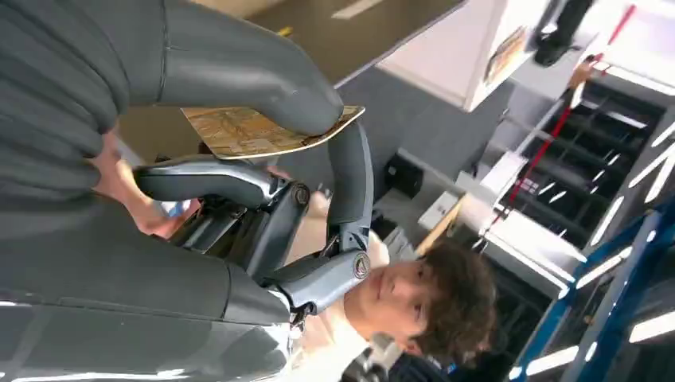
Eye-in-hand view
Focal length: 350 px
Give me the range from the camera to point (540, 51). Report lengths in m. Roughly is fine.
Close to 0.60 m.
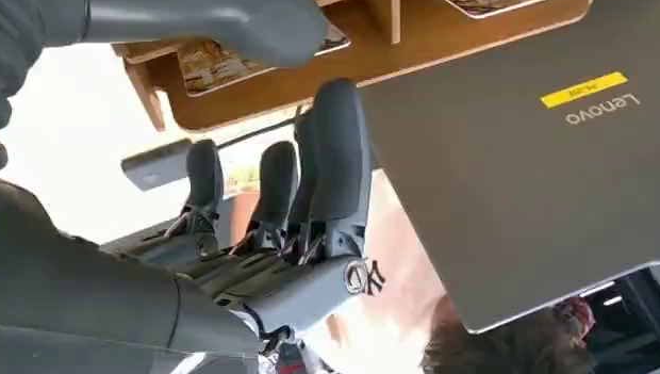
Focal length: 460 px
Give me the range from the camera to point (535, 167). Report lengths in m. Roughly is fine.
Close to 0.34 m.
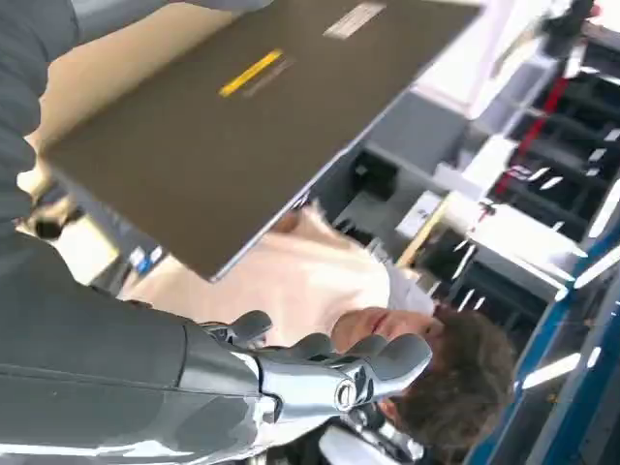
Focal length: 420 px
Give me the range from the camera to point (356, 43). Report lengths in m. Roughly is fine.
Close to 0.37 m.
